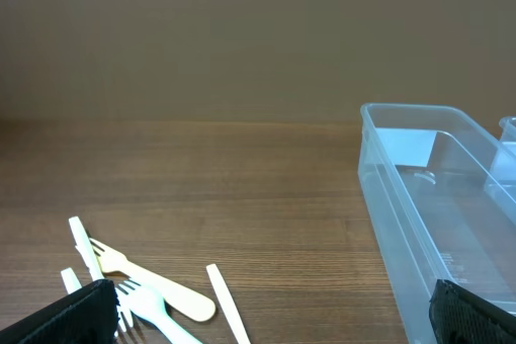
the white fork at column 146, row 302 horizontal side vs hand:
Left.
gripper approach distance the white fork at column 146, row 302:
0.125 m.
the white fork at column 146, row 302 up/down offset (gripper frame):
Down 0.135 m.
